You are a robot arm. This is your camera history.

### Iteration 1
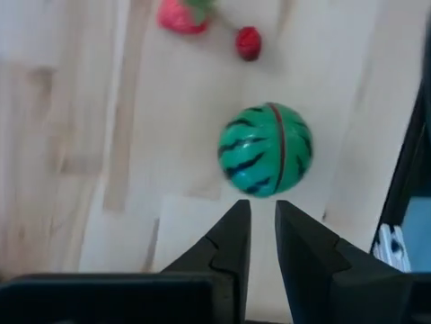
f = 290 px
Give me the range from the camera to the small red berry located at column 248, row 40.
The depth of the small red berry located at column 248, row 40 is 18.9 centimeters.
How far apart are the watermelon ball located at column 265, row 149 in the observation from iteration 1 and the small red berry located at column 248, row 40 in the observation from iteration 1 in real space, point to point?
Going straight from the watermelon ball located at column 265, row 149 in the observation from iteration 1 to the small red berry located at column 248, row 40 in the observation from iteration 1 covers 7.7 centimeters.

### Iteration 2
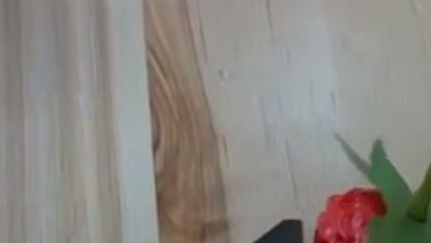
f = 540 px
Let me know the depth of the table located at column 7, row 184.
The table located at column 7, row 184 sits 13.0 centimeters from the camera.
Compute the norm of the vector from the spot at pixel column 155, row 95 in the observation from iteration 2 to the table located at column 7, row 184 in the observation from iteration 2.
As the crow flies, the spot at pixel column 155, row 95 in the observation from iteration 2 to the table located at column 7, row 184 in the observation from iteration 2 is 3.7 centimeters.
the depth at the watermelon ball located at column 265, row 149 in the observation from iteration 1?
The estimated depth of the watermelon ball located at column 265, row 149 in the observation from iteration 1 from the camera is 16.3 centimeters.

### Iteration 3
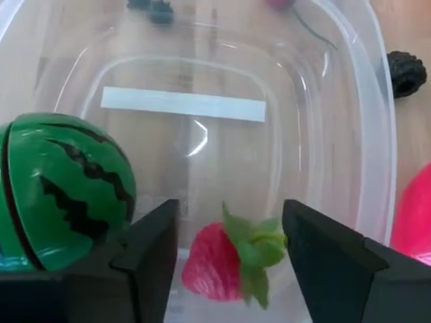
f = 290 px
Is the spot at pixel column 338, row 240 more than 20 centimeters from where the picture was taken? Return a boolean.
False
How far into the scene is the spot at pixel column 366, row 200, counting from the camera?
In this image, the depth of the spot at pixel column 366, row 200 is roughly 15.2 centimeters.

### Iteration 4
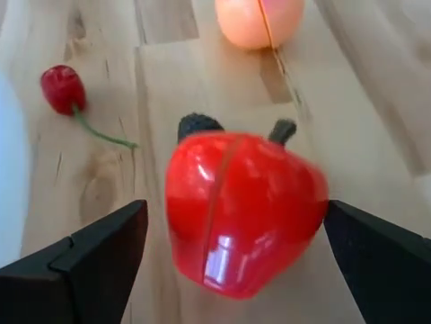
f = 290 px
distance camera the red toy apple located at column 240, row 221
In this image, the depth of the red toy apple located at column 240, row 221 is roughly 8.1 centimeters.
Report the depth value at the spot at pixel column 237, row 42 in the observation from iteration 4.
The spot at pixel column 237, row 42 in the observation from iteration 4 lies at roughly 17.4 centimeters from the camera.
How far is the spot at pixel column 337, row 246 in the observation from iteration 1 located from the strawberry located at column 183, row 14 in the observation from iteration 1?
A string stretched from the spot at pixel column 337, row 246 in the observation from iteration 1 to the strawberry located at column 183, row 14 in the observation from iteration 1 would measure 16.0 centimeters.
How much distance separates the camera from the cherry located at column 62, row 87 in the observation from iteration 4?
Relative to the camera, the cherry located at column 62, row 87 in the observation from iteration 4 sits at a depth of 15.0 centimeters.
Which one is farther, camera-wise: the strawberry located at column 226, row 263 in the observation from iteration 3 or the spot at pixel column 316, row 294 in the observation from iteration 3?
Looking at the strawberry located at column 226, row 263 in the observation from iteration 3 and the spot at pixel column 316, row 294 in the observation from iteration 3, the one further back is the strawberry located at column 226, row 263 in the observation from iteration 3.
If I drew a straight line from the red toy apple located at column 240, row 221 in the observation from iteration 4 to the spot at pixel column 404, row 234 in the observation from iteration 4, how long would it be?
A straight line from the red toy apple located at column 240, row 221 in the observation from iteration 4 to the spot at pixel column 404, row 234 in the observation from iteration 4 would be 4.4 centimeters long.
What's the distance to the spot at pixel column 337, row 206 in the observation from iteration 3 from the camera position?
Seen from the camera, the spot at pixel column 337, row 206 in the observation from iteration 3 lies at a depth of 15.0 centimeters.
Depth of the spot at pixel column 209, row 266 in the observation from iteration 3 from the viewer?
Relative to the camera, the spot at pixel column 209, row 266 in the observation from iteration 3 sits at a depth of 11.1 centimeters.
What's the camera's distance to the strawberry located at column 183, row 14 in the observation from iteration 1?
The distance from the camera to the strawberry located at column 183, row 14 in the observation from iteration 1 is 17.6 centimeters.
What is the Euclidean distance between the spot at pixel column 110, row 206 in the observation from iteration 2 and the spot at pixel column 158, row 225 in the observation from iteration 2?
The Euclidean distance from the spot at pixel column 110, row 206 in the observation from iteration 2 to the spot at pixel column 158, row 225 in the observation from iteration 2 measures 1.1 centimeters.
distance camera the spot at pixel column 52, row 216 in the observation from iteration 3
From where the picture was taken, the spot at pixel column 52, row 216 in the observation from iteration 3 is about 8.1 centimeters away.
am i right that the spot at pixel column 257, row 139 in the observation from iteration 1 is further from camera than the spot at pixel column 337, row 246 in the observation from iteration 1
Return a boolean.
True
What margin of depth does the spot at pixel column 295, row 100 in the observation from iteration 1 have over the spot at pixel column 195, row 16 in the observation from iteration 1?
The depth of the spot at pixel column 295, row 100 in the observation from iteration 1 exceeds that of the spot at pixel column 195, row 16 in the observation from iteration 1 by 3.2 centimeters.
